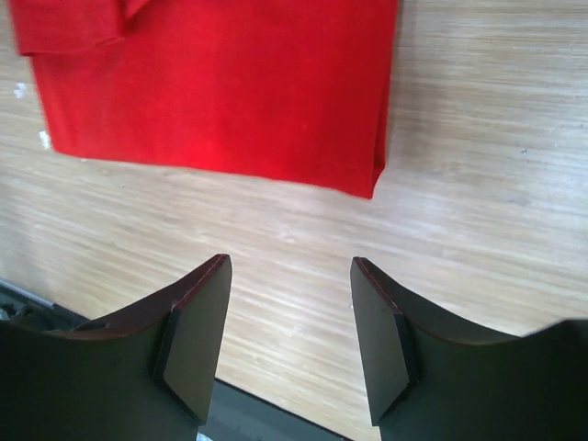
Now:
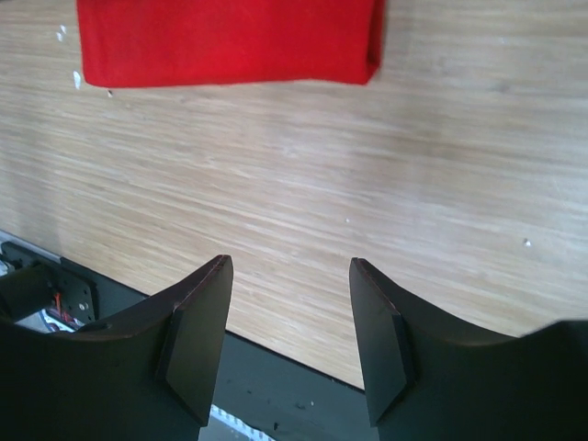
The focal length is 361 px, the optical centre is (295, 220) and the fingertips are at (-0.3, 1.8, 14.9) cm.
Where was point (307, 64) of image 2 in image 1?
[301, 170]
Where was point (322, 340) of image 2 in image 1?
[330, 405]
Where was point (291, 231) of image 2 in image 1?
[293, 310]
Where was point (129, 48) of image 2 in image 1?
[98, 123]
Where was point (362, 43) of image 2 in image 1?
[365, 155]
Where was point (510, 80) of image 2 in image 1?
[532, 194]
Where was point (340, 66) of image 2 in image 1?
[339, 176]
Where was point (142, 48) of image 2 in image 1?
[113, 124]
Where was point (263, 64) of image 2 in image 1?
[252, 163]
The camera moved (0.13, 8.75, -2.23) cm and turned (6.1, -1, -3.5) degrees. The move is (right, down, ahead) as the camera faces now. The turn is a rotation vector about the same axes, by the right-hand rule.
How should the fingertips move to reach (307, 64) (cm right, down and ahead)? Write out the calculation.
Match in image 1: (301, 170)
Lens distortion: small
With the camera's turn undone = (301, 170) rotated by (-6.1, 1, 3.5) degrees = (309, 209)
Shift in y = 209 - 64 = 145 px
Pixels from centre = 209 - 220 = -11 px
Depth = (focal length * move down - pixels from centre * move ahead) / shift = (361 * 8.75 - (-11) * (-2.23)) / 145 = (3158.75 - 24.53) / 145 = 3134.22 / 145 = 21.6 cm
Right of the camera = (x - centre x) * depth / focal length = (307 - 295) * 21.6 / 361 = 0.7 cm
Down from the camera = (y - centre y) * depth / focal length = (64 - 220) * 21.6 / 361 = -9.3 cm
From the fingertips = (right, down, depth) - fingertips = (0.7, -9.3, 21.6) - (-0.3, 1.8, 14.9) = (1.0, -11.1, 6.7) cm
Between the fingers? no
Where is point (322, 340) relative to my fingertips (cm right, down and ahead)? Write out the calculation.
Match in image 1: (330, 405)
Lens distortion: small
With the camera's turn undone = (330, 405) rotated by (-6.1, 1, 3.5) degrees = (325, 459)
Shift in y = 459 - 340 = 119 px
Pixels from centre = 459 - 220 = 239 px
Depth = (focal length * move down - pixels from centre * move ahead) / shift = (361 * 8.75 - 239 * (-2.23)) / 119 = (3158.75 - (-532.97)) / 119 = 3691.72 / 119 = 31.0 cm
Right of the camera = (x - centre x) * depth / focal length = (322 - 295) * 31.0 / 361 = 2.3 cm
Down from the camera = (y - centre y) * depth / focal length = (340 - 220) * 31.0 / 361 = 10.3 cm
From the fingertips = (right, down, depth) - fingertips = (2.3, 10.3, 31.0) - (-0.3, 1.8, 14.9) = (2.6, 8.5, 16.1) cm
Between the fingers? no
